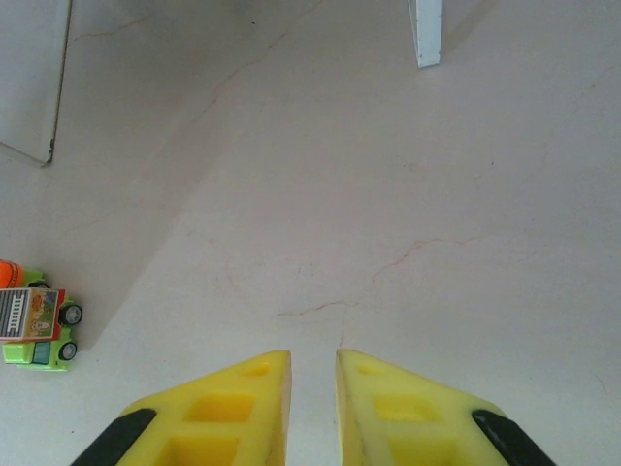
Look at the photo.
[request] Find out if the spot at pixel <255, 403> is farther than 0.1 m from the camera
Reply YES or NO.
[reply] NO
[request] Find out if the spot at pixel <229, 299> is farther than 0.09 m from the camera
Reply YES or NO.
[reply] YES
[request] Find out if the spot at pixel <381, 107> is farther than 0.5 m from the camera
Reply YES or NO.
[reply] NO
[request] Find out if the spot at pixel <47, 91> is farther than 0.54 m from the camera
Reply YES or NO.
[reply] NO
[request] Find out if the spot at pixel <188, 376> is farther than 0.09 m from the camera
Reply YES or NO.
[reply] YES
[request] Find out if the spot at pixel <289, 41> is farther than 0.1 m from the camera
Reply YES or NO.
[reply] YES
